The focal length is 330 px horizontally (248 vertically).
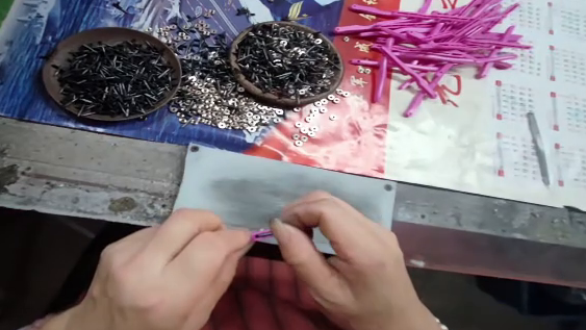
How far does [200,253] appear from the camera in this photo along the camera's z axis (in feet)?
0.562

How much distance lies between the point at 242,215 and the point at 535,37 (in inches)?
17.82

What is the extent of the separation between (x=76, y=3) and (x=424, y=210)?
1.419ft

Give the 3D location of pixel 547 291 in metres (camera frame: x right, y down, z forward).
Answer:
(0.632, 0.417, 1.121)

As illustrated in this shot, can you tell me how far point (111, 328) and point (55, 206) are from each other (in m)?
0.147

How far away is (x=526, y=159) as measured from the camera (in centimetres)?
42.2

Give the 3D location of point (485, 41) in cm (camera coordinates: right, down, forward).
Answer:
(20.6, -18.2, 39.3)

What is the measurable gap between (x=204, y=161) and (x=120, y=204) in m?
0.086

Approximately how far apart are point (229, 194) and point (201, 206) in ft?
0.090

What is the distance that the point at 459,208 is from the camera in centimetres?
38.8

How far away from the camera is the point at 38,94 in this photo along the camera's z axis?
9.30 inches

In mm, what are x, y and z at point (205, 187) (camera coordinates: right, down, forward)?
(-78, 26, 283)

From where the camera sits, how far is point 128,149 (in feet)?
0.880

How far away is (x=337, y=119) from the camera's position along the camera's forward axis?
0.340 meters

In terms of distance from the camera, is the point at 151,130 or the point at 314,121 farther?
the point at 314,121

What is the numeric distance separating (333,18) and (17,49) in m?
0.321

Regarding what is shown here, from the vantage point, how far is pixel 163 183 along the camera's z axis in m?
0.278

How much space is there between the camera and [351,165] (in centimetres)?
34.1

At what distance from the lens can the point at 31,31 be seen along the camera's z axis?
0.770 feet
